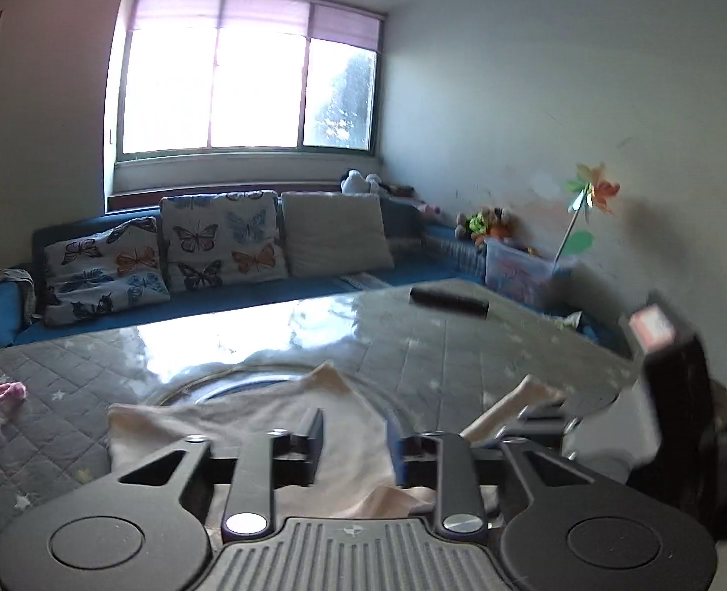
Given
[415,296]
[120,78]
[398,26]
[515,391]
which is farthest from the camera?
[398,26]

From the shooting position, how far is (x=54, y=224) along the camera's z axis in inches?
56.99

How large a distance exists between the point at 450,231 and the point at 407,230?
0.277 meters

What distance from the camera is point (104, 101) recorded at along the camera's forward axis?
1.411 meters

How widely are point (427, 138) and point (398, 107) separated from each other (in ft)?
1.574

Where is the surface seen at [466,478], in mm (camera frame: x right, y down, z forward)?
(25, 42, 77)

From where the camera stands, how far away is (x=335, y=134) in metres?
2.933

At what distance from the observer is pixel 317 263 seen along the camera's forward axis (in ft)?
6.604

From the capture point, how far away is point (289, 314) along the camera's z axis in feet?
2.161

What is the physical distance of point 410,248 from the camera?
237.5cm

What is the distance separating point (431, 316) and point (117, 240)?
5.103 ft

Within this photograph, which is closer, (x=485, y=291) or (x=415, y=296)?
(x=415, y=296)

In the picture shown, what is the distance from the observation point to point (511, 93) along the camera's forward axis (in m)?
1.857

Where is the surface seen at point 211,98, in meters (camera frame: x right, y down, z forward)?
(-1.111, -1.497, 2.326)

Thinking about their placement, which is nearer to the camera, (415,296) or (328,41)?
(415,296)

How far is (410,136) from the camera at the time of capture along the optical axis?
2720 mm

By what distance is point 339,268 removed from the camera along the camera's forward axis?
2.052 meters

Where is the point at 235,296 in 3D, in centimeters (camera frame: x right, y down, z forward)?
(-58.7, 0.1, 164.3)

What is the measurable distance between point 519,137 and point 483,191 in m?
0.436

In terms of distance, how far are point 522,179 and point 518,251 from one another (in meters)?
0.508

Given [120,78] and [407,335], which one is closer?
[407,335]

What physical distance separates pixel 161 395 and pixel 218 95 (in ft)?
8.762

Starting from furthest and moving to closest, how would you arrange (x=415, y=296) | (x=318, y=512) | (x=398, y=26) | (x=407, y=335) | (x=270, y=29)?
1. (x=398, y=26)
2. (x=270, y=29)
3. (x=415, y=296)
4. (x=407, y=335)
5. (x=318, y=512)
